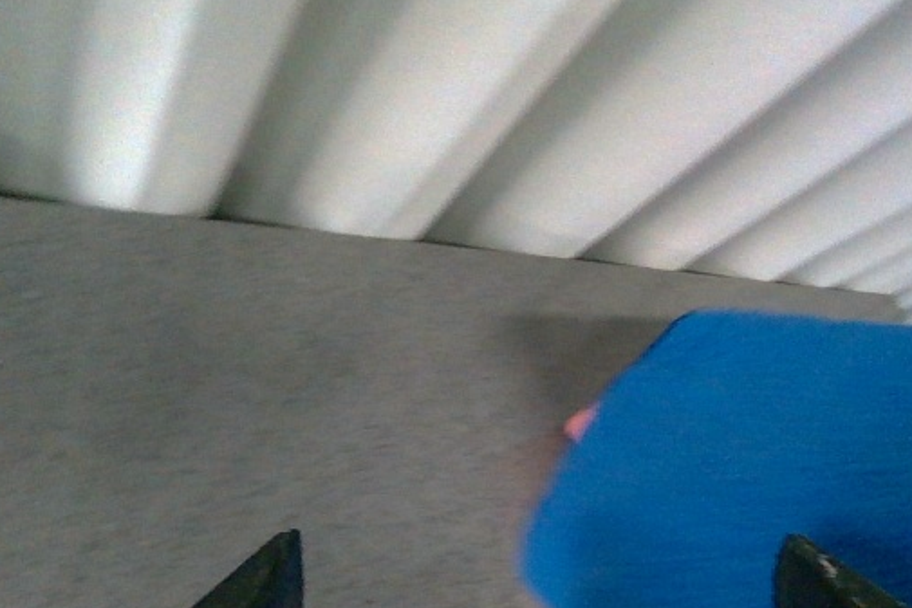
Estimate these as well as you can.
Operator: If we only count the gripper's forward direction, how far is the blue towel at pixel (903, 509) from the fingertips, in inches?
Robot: 0.5 in
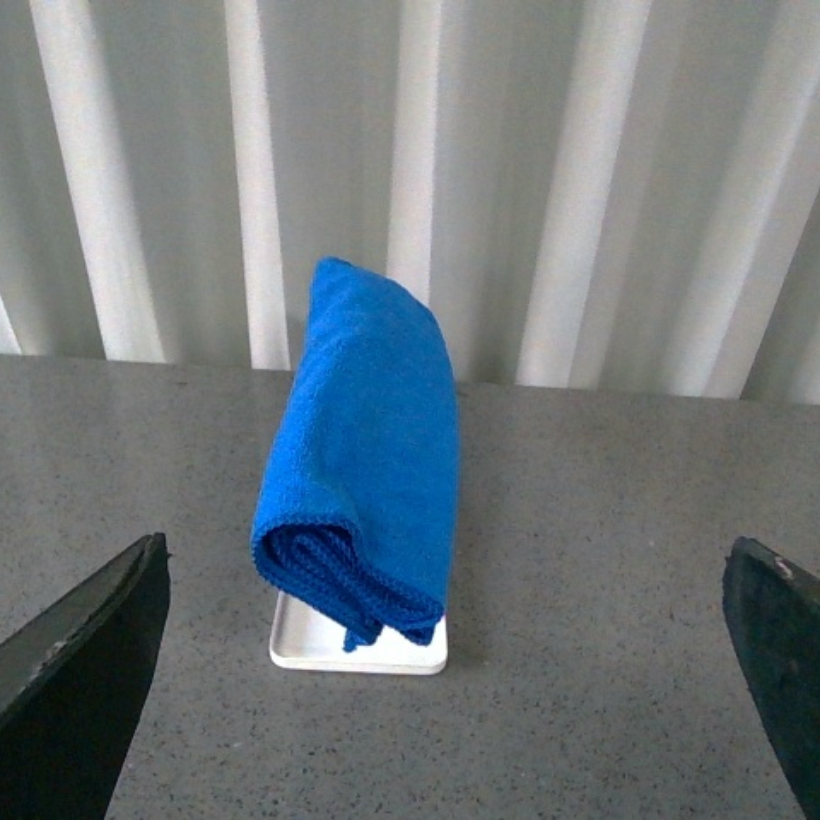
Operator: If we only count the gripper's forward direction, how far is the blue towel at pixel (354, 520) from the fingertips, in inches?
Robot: 6.4 in
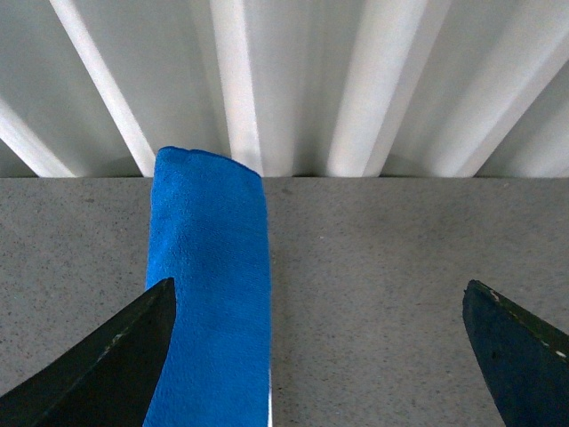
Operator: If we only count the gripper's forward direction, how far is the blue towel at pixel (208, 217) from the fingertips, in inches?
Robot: 8.3 in
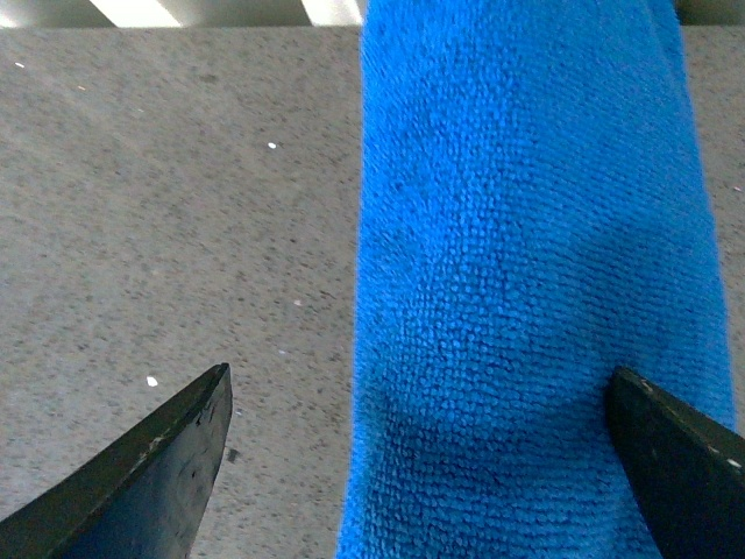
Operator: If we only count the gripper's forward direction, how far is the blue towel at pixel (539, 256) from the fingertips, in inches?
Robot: 0.3 in
